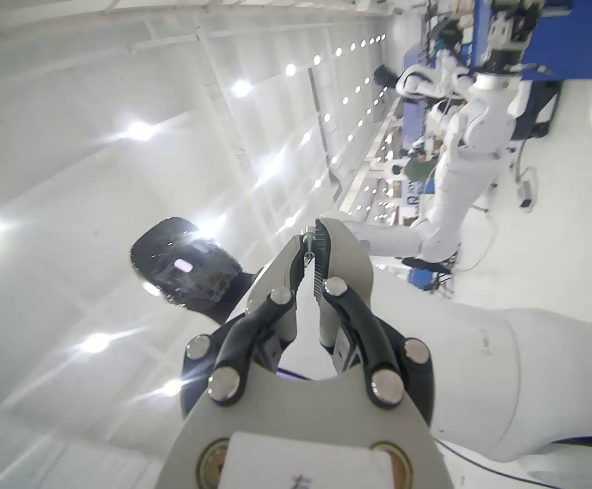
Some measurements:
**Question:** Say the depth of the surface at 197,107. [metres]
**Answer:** about 2.997 metres

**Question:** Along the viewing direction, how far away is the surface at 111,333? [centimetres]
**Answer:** about 257.5 centimetres

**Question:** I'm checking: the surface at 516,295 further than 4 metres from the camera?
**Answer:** nope

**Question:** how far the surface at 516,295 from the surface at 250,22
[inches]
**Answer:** about 193.8 inches

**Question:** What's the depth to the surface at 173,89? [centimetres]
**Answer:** about 272.7 centimetres

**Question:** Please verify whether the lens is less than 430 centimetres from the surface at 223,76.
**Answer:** yep

